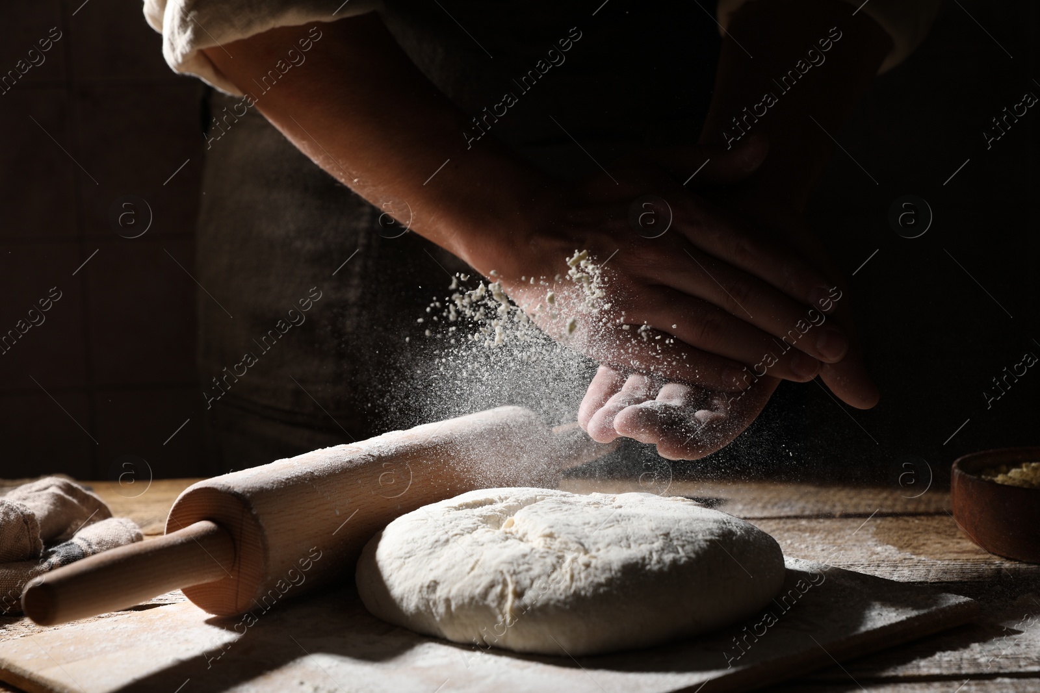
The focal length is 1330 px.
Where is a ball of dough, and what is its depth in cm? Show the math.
Position in the image: (566, 569)
Edge pixels: (357, 573), (781, 569)
Size in the image = √((781 − 357)² + (573 − 569)²) = 424 px
True size ≈ 20.3 cm
Depth = focal length × true size ÷ size in the image = 1330 × 20.3 ÷ 424 = 63.7 cm
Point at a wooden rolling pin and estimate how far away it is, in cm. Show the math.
Position in the image: (305, 514)
Edge pixels: (26, 610), (575, 427)
Size in the image = √((575 − 26)² + (610 − 427)²) = 579 px
True size ≈ 29.7 cm
Depth = focal length × true size ÷ size in the image = 1330 × 29.7 ÷ 579 = 68.2 cm
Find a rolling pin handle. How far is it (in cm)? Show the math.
Position in the image: (130, 573)
Edge pixels: (22, 607), (234, 545)
Size in the image = √((234 − 22)² + (607 − 545)²) = 221 px
True size ≈ 10.3 cm
Depth = focal length × true size ÷ size in the image = 1330 × 10.3 ÷ 221 = 62.0 cm
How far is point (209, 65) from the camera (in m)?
0.85
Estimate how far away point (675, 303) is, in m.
0.76
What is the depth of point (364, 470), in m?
0.72
